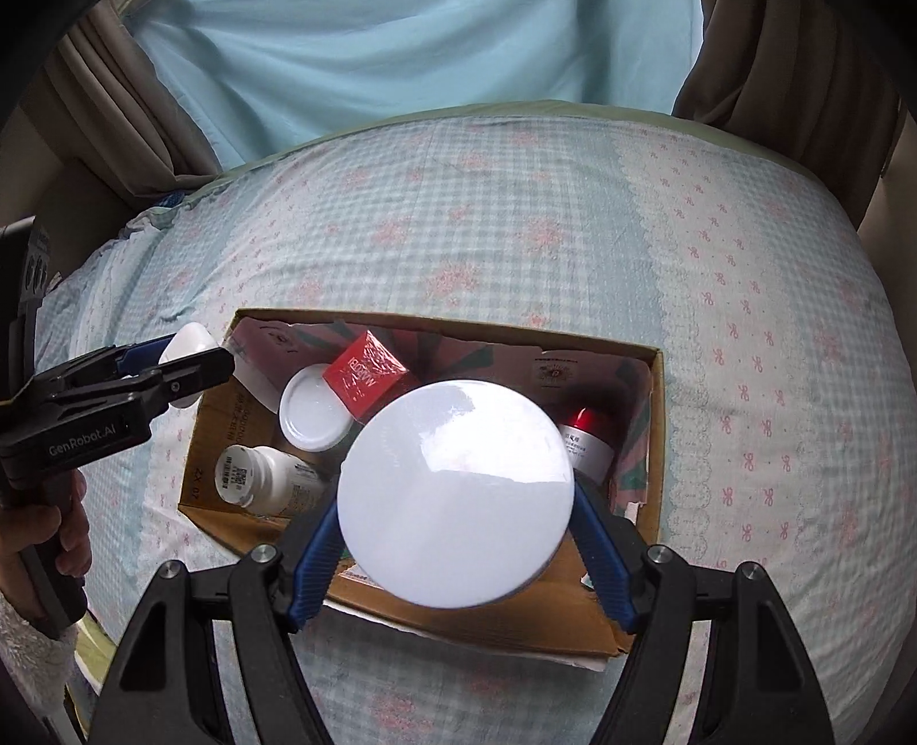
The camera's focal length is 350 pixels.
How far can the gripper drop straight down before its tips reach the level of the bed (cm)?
Approximately 13.4 cm.
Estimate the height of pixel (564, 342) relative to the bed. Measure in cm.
Approximately 8.9 cm.
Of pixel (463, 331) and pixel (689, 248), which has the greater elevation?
Pixel (463, 331).
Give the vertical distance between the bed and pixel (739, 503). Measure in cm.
Approximately 0.0 cm.
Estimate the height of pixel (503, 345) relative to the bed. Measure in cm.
Approximately 8.6 cm.
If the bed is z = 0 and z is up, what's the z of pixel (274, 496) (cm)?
Approximately 8.9 cm.
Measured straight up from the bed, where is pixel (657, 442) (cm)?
Approximately 9.3 cm.
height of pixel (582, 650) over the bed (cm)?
Approximately 9.7 cm.
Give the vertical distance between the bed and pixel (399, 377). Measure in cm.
Approximately 9.9 cm.
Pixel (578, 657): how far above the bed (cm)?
Approximately 9.2 cm.
